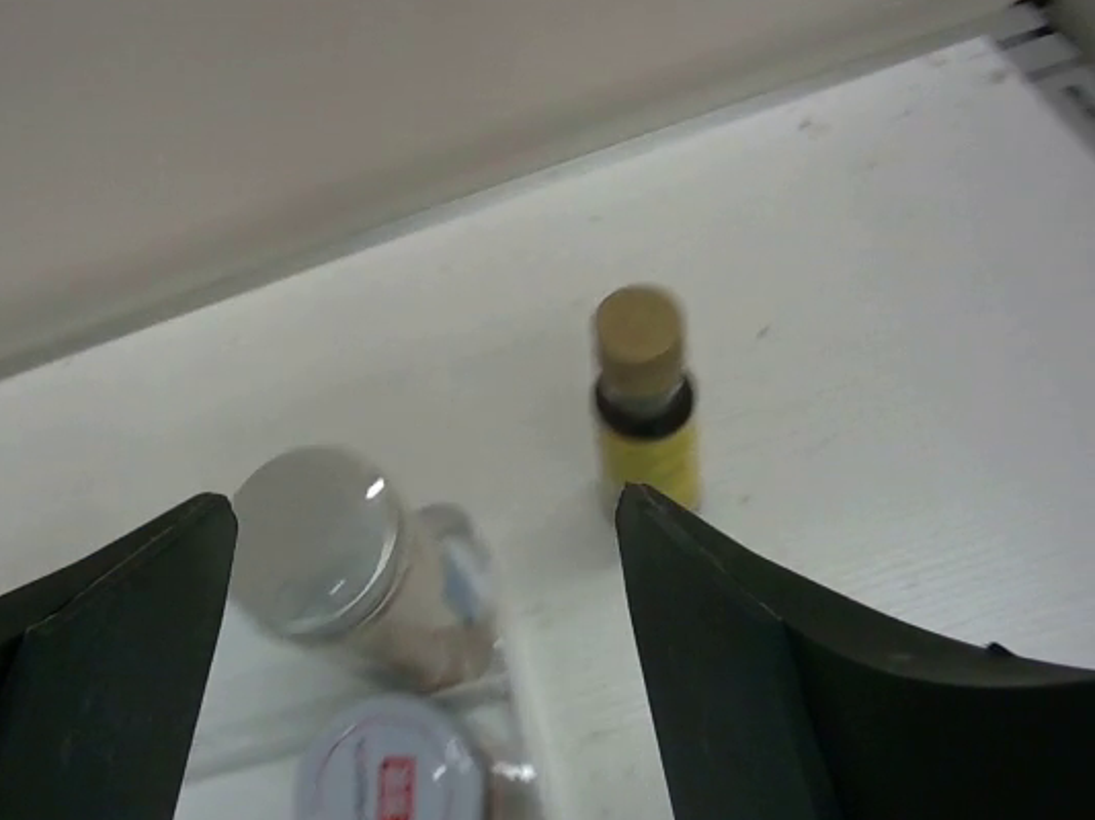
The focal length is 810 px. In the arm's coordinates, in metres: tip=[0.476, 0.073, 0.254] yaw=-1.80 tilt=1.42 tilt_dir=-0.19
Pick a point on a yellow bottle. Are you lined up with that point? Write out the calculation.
Yellow bottle: at (644, 396)
Going straight down, the gripper lands at: (580, 719)
Offset right in the picture ~ 0.045 m
Offset up in the picture ~ 0.077 m
Picture right, in the arm's axes = (cos(yaw), sin(yaw)) = (cos(-1.80), sin(-1.80)) = (-0.227, -0.974)
Picture up, in the arm's axes = (-sin(yaw), cos(yaw)) = (0.974, -0.227)
Move = offset right * picture right + offset up * picture up = 0.045 * (-0.227, -0.974) + 0.077 * (0.974, -0.227) = (0.065, -0.061) m
Goal = tip + move = (0.476, 0.073) + (0.065, -0.061) = (0.541, 0.012) m
Length of the move = sqrt(0.065**2 + (-0.061)**2) = 0.089 m
Lined up (within 0.02 m)? 0.089 >= 0.02, so no
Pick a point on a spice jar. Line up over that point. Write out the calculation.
Spice jar: at (349, 575)
Going straight down, the gripper lands at: (580, 719)
Offset right in the picture ~ -0.045 m
Offset up in the picture ~ 0.018 m
Picture right, in the arm's axes = (cos(yaw), sin(yaw)) = (cos(-1.80), sin(-1.80)) = (-0.227, -0.974)
Picture up, in the arm's axes = (-sin(yaw), cos(yaw)) = (0.974, -0.227)
Move = offset right * picture right + offset up * picture up = -0.045 * (-0.227, -0.974) + 0.018 * (0.974, -0.227) = (0.028, 0.040) m
Goal = tip + move = (0.476, 0.073) + (0.028, 0.040) = (0.504, 0.113) m
Length of the move = sqrt(0.028**2 + 0.040**2) = 0.049 m
Lined up to begin with (within 0.02 m)? 0.049 >= 0.02, so no
